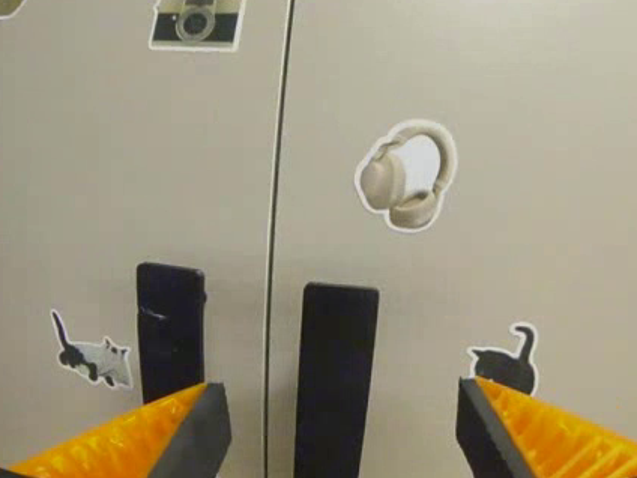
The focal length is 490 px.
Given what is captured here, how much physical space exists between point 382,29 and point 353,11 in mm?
20

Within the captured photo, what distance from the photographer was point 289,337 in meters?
0.26

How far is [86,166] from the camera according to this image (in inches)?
10.45

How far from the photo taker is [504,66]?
22.8cm

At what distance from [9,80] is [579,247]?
35.9cm

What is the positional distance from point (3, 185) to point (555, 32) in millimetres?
349

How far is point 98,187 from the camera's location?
26.8cm

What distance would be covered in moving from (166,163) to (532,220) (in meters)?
0.20

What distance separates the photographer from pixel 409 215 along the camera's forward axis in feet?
0.80

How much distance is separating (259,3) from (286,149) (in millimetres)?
98

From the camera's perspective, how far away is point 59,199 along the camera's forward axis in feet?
0.88

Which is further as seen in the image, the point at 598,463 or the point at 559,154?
the point at 559,154

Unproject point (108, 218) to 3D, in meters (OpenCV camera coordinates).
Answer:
(-0.126, -0.010, 0.271)

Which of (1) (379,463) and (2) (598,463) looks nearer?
(2) (598,463)

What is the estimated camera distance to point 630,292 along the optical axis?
0.24m

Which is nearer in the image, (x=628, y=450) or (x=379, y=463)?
(x=628, y=450)

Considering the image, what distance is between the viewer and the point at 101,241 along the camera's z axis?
274 millimetres

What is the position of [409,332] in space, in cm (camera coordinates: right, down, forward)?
(4.8, 5.8, 25.1)

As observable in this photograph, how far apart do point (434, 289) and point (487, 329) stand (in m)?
0.04

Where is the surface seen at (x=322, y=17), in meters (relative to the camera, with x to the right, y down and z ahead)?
(0.001, -0.136, 0.236)

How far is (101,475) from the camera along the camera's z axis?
9.7 centimetres
